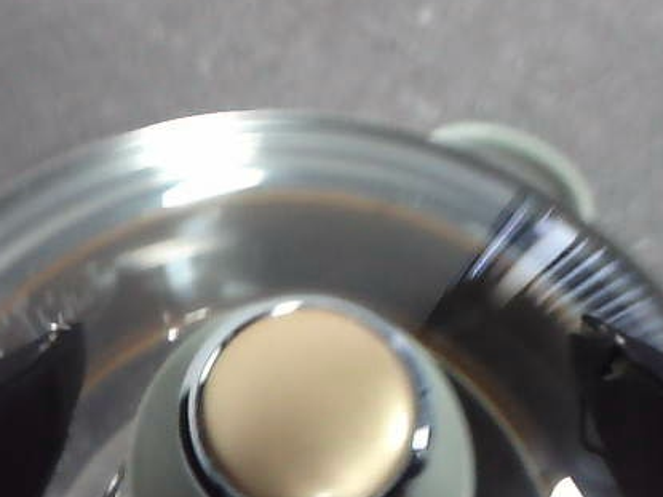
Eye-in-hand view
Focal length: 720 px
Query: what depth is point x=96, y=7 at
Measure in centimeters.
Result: Depth: 47.5 cm.
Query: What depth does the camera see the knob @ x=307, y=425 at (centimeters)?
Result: Close to 13.7 cm.
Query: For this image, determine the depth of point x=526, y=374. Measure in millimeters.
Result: 250 mm, roughly.
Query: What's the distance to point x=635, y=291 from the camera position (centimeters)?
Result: About 22.6 cm.
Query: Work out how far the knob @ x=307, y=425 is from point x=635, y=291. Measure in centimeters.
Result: roughly 13.4 cm
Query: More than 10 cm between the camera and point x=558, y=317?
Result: yep
